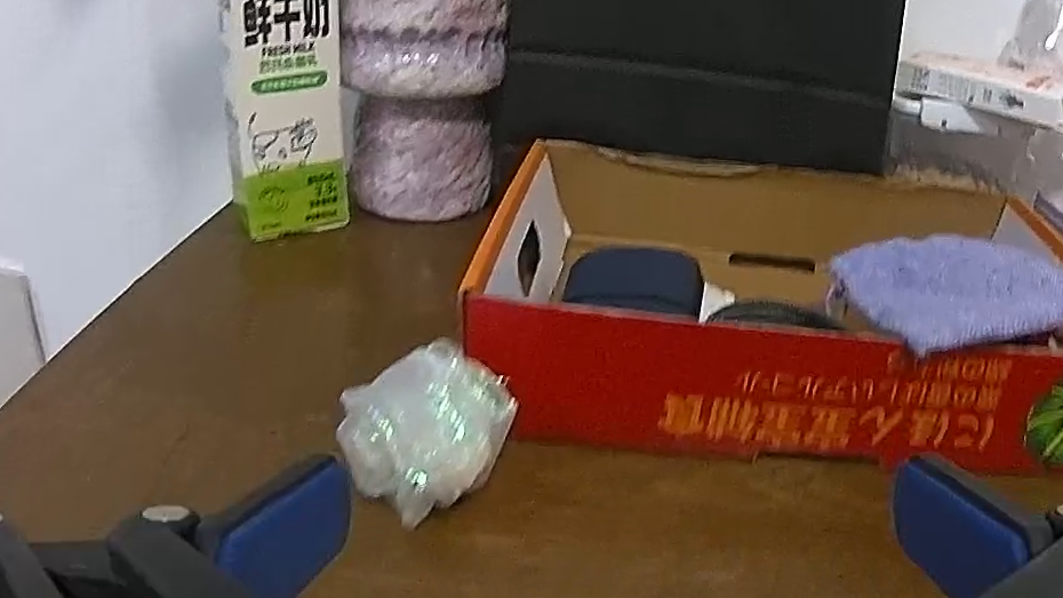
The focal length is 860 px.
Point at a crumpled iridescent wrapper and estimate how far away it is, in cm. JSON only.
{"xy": [423, 428], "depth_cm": 30.0}
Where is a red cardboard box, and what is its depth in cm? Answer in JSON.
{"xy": [800, 393], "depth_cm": 35.2}
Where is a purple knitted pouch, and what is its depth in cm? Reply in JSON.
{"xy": [966, 289], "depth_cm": 37.6}
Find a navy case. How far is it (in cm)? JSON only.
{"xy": [634, 278], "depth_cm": 44.4}
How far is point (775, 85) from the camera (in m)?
0.537
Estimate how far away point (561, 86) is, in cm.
54.9
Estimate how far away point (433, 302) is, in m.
0.484
